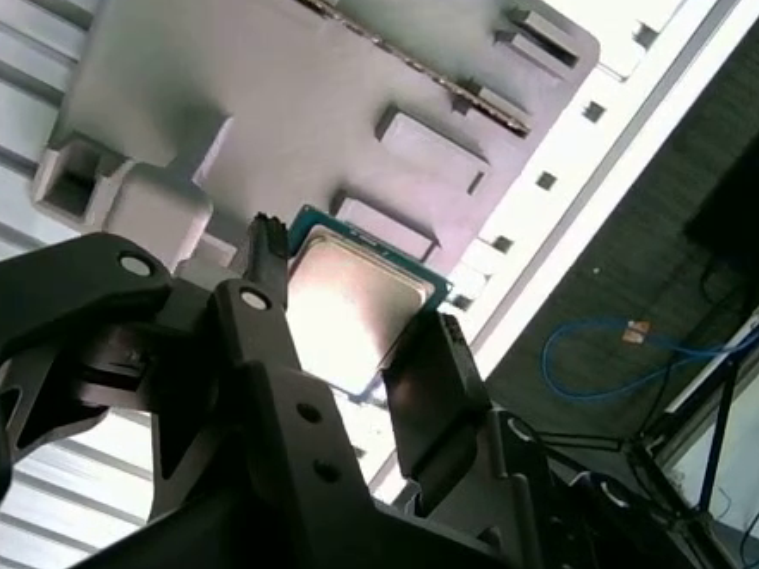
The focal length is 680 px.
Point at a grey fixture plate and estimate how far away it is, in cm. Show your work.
Location: (195, 38)
Endpoints: (105, 2), (525, 159)
Apparent span = sqrt((525 - 105)^2 + (159 - 2)^2) = 448 px
Actual span ≈ 21.7 cm
Distance from the camera = focal length * actual span / apparent span = 680 * 21.7 / 448 = 32.9 cm
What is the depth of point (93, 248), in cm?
10.7
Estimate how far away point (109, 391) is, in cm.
10.7
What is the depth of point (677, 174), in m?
1.204
